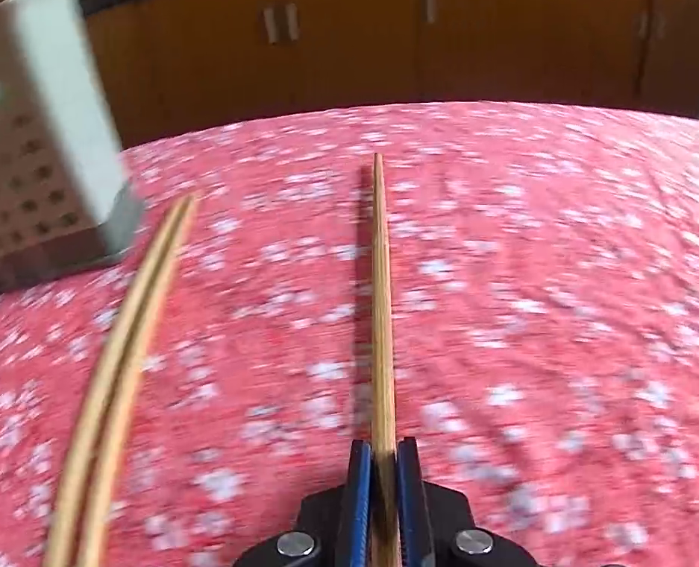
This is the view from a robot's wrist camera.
Work out whether the point at [536, 93] or the point at [426, 421] is the more distant one. Tell me briefly.
The point at [536, 93] is more distant.

The point at [565, 41] — depth? Tell me briefly.
118.1 cm, roughly.

How far is the point at [691, 226] from me, looking through this camera? Tell me briefly.
Estimated at 19.8 cm.

What's farther from the viewpoint: the point at [475, 136] or the point at [610, 237]? Tell me briefly.
I'd go with the point at [475, 136].

How much distance separates the camera from the point at [39, 437]? Tell me briefly.
I'd say 14.0 cm.

